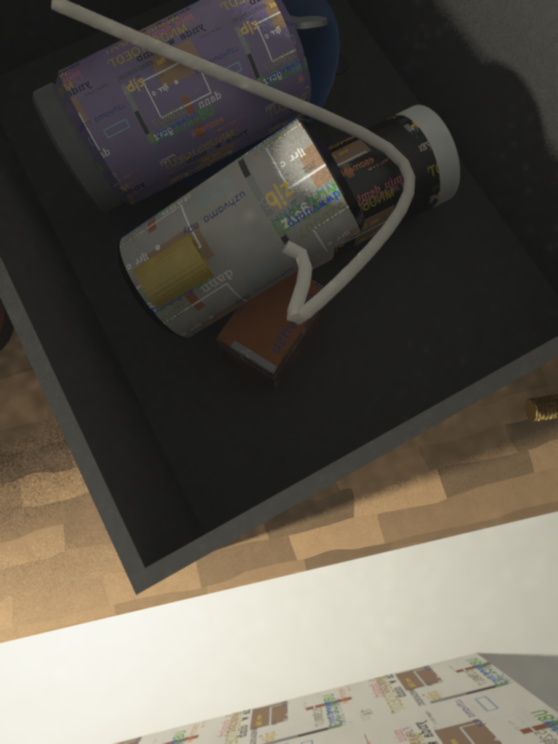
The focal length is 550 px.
I'd like the distance from the camera to the can located at (248, 226). Report lengths in meters. 0.271 meters from the camera.
is the spot at (552, 101) further away than 0.1 meters from cam Yes
Which object has the greater depth, the box located at (268, 333) or the spot at (38, 81)? The spot at (38, 81) lies farther out.
Please tell me the depth of the key located at (308, 22) as seen from the camera. Report lengths in meters. Estimated at 0.347 meters.
I need to know: is the spot at (282, 720) over 2 meters from the camera? No
Could you estimate how far the spot at (245, 381) is from the camera, in meters? The depth is 0.371 meters.
